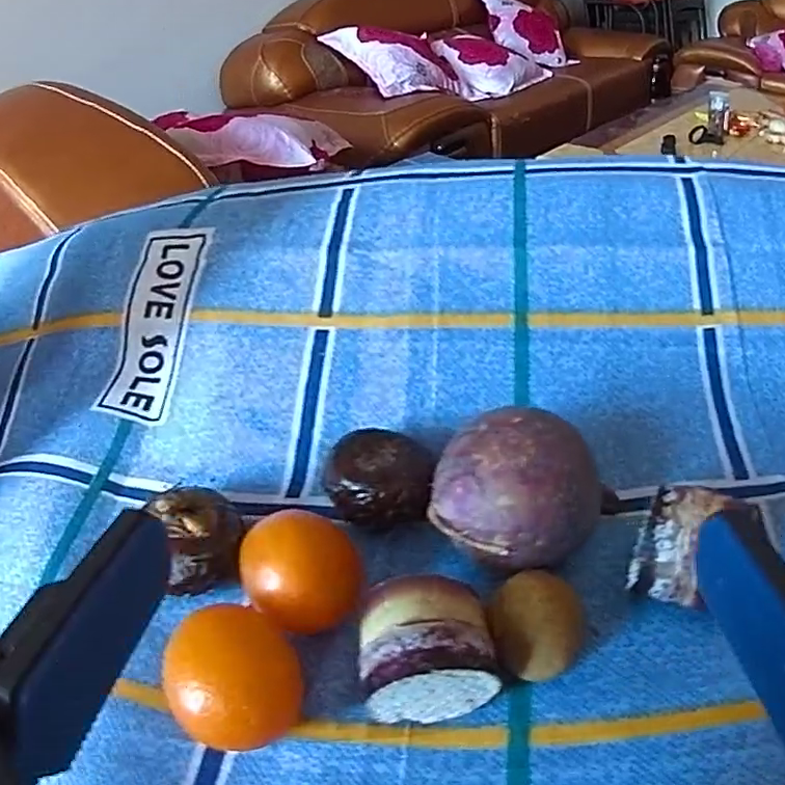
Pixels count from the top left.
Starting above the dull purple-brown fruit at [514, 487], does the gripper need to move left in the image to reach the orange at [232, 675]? yes
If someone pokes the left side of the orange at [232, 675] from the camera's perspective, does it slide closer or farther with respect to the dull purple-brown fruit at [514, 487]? closer
